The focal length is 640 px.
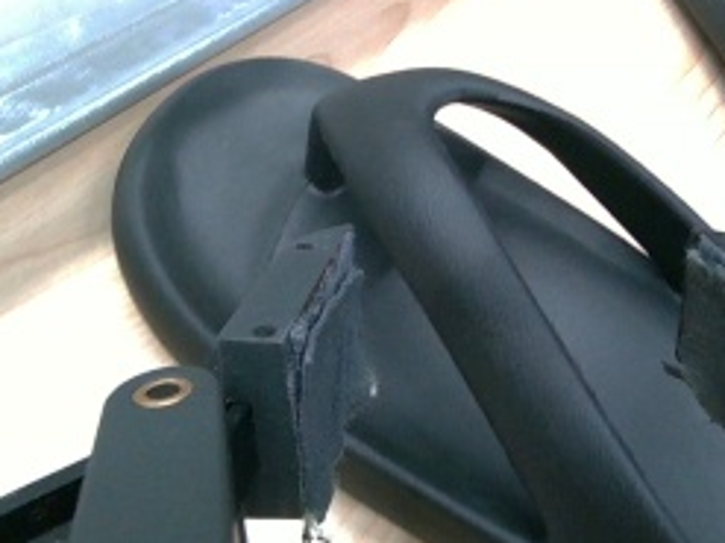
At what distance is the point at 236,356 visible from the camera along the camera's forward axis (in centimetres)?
7.7

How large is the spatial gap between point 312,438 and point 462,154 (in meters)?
0.142

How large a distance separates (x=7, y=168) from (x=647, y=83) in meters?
0.245

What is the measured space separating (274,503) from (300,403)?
13 millimetres

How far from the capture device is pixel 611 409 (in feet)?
0.537

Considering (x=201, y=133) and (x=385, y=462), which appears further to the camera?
(x=201, y=133)

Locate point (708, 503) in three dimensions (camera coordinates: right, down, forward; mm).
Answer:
(86, 58, 148)

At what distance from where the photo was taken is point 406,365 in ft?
0.558

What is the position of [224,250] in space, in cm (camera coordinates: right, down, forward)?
(-3.8, -0.6, 18.9)

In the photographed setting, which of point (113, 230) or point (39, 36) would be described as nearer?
point (113, 230)

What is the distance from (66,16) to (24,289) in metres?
0.110

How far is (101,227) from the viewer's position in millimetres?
209

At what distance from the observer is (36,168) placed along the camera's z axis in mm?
219

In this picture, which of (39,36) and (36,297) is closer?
(36,297)

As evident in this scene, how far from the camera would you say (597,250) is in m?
0.189

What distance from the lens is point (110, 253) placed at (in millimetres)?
204

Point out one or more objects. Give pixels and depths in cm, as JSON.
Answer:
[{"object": "strap", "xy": [482, 230], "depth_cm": 14.5}]

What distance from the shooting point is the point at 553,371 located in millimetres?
136
